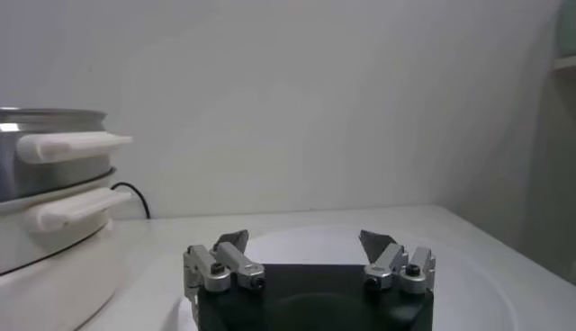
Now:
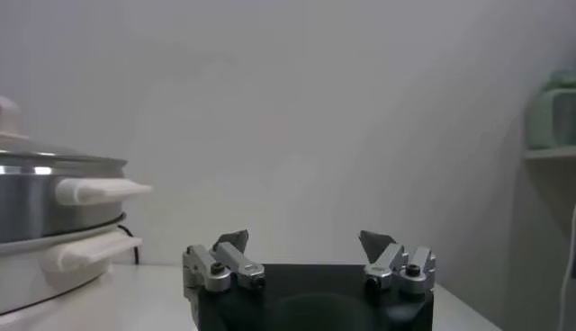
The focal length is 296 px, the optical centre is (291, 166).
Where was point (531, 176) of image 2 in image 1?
[560, 90]
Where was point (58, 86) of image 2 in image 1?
[31, 43]
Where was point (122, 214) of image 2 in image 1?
[112, 168]
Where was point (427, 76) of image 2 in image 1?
out of view
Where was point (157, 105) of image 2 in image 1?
[140, 53]
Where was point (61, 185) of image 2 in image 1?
[21, 142]
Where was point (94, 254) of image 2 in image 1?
[75, 213]
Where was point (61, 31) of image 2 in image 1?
out of view
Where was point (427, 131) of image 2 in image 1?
[439, 50]
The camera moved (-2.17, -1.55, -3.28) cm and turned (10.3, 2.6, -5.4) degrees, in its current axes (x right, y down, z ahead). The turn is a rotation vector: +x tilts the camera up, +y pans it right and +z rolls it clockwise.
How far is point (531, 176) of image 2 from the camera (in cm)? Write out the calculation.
Same point in image 1: (560, 90)
Lens distortion: small
With the camera's turn undone = (560, 90) rotated by (-10.3, -2.6, 5.4) degrees = (534, 170)
Parallax in y = 170 - 176 = -6 px, too small to triangulate
Depth by eye ≈ 65.2 cm
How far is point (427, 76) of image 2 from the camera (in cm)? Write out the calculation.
Same point in image 1: out of view, so can't triangulate
Depth by eye ≈ 64.5 cm
